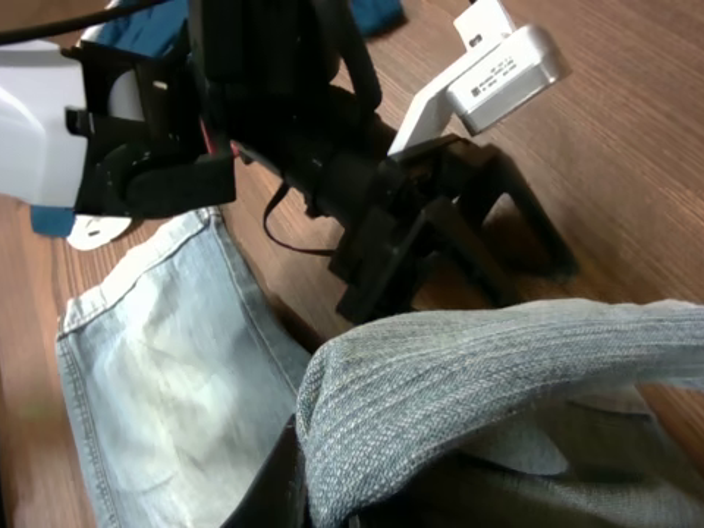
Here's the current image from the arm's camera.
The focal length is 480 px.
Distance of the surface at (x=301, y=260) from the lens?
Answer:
36.5 cm
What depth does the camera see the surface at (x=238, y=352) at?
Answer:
35.9 cm
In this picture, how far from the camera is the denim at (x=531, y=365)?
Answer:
9.2 cm
